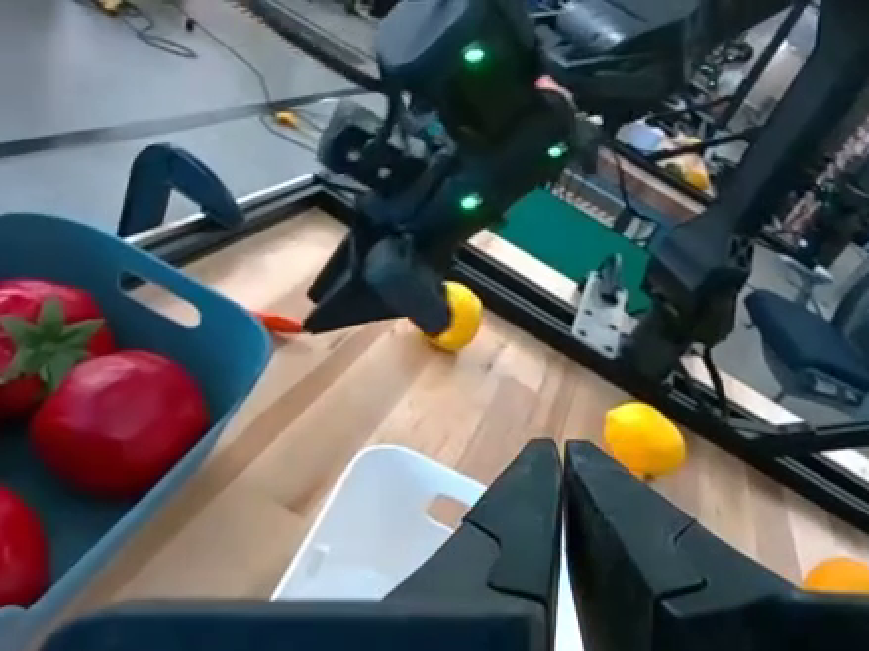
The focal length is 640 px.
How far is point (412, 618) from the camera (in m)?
0.03
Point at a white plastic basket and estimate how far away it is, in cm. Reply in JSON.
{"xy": [373, 541], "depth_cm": 32.2}
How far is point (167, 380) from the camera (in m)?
0.29
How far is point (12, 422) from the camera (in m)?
0.29
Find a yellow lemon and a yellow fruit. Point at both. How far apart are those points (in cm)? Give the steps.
Yellow lemon: pixel (840, 574), depth ≈ 48.3 cm
Yellow fruit: pixel (642, 434), depth ≈ 51.4 cm
Difference in the image plane ≈ 17.8 cm
Depth difference = 51.4 - 48.3 = 3.1 cm
Total distance = sqrt(difference in the image plane^2 + depth difference^2) = sqrt(17.8^2 + 3.1^2) = 18.1 cm
